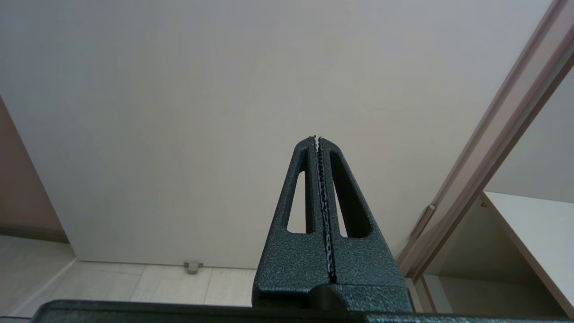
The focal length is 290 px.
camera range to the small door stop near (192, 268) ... 0.790 m
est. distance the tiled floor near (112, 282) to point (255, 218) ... 0.437 m
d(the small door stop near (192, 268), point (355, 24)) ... 0.717 m
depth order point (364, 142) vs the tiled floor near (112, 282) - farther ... the tiled floor near (112, 282)
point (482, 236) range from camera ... 0.713 m
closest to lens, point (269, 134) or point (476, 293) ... point (269, 134)
